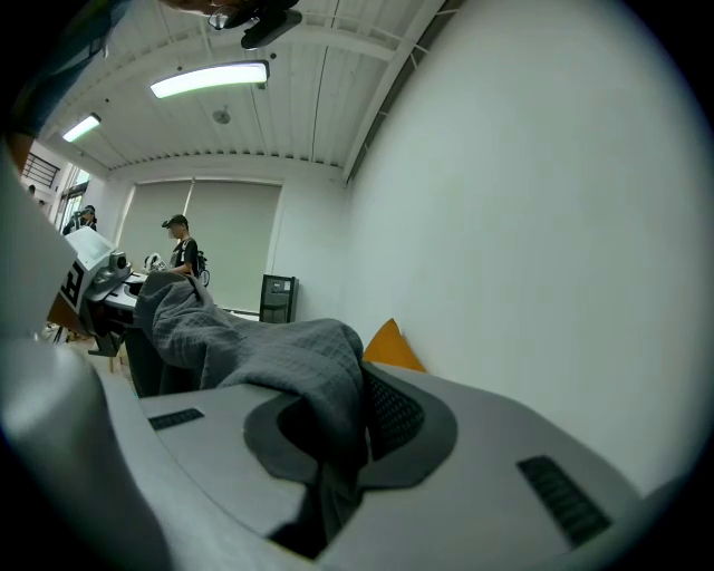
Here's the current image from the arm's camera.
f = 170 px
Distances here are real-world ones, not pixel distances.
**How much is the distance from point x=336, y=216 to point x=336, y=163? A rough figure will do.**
0.9 meters

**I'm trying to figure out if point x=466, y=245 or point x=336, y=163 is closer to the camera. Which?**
point x=466, y=245

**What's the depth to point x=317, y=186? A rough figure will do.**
2.5 meters

